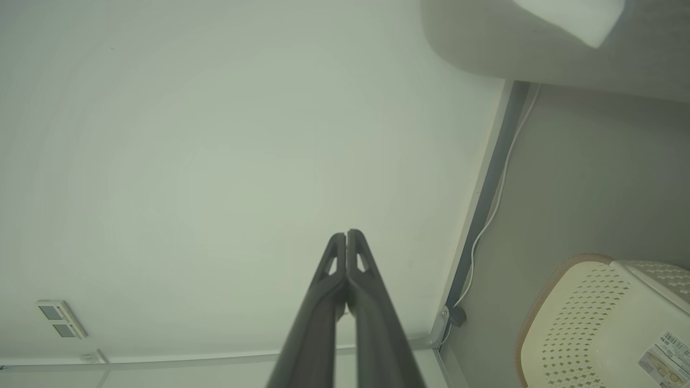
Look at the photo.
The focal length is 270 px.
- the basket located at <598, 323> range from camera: 0.430 meters
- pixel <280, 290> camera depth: 0.845 meters
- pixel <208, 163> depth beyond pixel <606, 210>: 0.178 meters
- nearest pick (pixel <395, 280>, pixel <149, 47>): pixel <149, 47>
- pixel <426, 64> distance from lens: 0.604 meters
